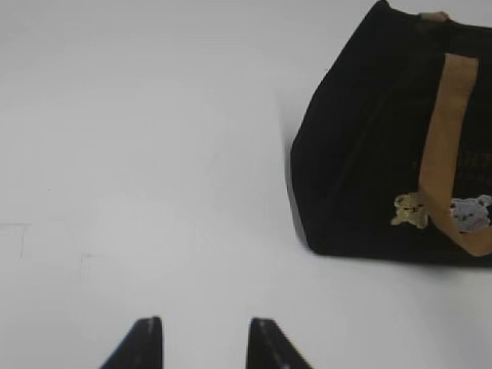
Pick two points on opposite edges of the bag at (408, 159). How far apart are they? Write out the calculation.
Physical span: about 19.0 cm
Endpoints: (404, 259), (416, 16)
Span in pixels = sqrt((416 - 404)^2 + (259 - 16)^2) = 243 px
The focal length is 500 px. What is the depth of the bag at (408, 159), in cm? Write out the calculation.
Depth = focal length * physical span / span in pixels = 500 * 19.0 / 243 = 39.1 cm
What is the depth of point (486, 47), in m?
0.324
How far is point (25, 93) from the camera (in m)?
0.514
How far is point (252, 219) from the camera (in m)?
0.435
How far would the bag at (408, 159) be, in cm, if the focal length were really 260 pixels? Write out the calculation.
Depth = focal length * physical span / span in pixels = 260 * 19.0 / 243 = 20.3 cm
